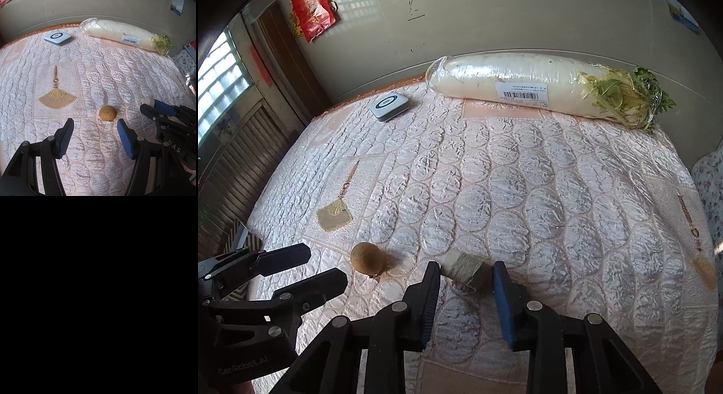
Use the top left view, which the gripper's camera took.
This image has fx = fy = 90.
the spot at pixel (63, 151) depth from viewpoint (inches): 2.9
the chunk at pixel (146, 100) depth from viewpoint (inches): 6.1
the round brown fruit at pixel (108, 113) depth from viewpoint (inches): 5.5
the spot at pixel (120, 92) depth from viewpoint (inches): 7.3
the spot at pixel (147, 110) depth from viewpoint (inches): 5.4
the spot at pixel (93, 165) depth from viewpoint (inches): 4.8
